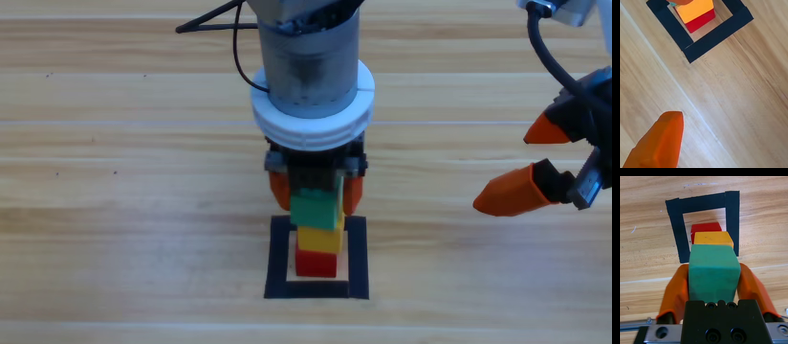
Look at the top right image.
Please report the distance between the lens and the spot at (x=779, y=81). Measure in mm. 297 mm or so.
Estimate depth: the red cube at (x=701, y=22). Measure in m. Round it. The camera is 0.31 m from the red cube at (x=701, y=22).
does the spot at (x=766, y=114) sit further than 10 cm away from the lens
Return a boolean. True
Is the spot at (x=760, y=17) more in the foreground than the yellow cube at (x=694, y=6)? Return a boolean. False
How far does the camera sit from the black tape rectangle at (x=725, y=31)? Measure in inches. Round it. Around 12 in.
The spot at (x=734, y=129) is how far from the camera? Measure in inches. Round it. Roughly 12 in.
